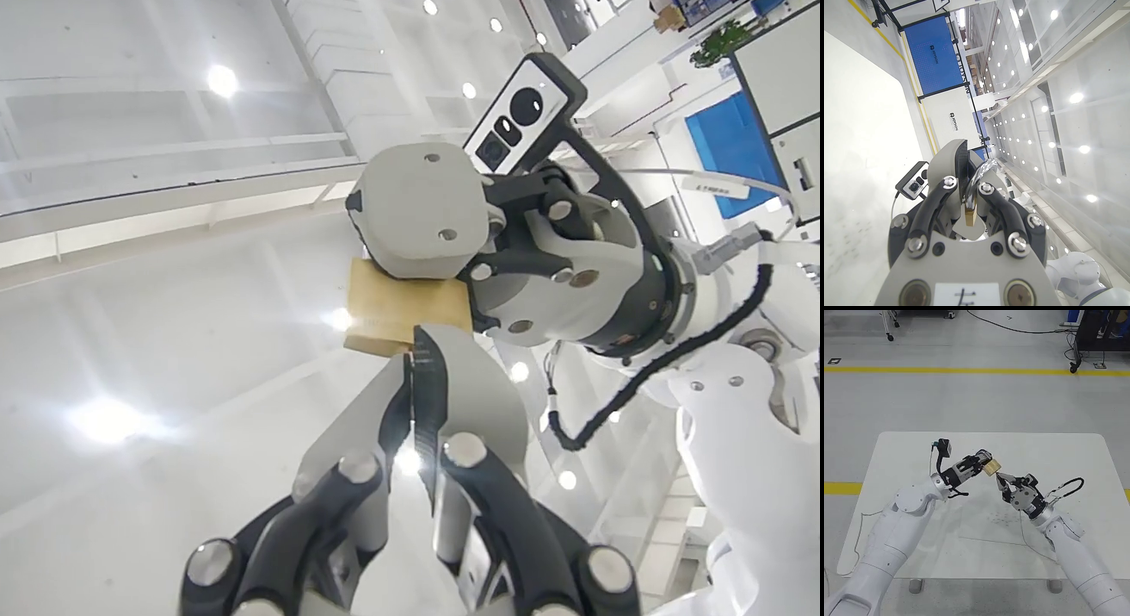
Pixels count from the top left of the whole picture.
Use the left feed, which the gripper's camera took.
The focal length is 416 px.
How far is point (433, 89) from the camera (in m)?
4.299
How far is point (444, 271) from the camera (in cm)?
14.0
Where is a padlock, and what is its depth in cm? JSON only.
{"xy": [389, 311], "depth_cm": 14.5}
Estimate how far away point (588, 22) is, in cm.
479.2
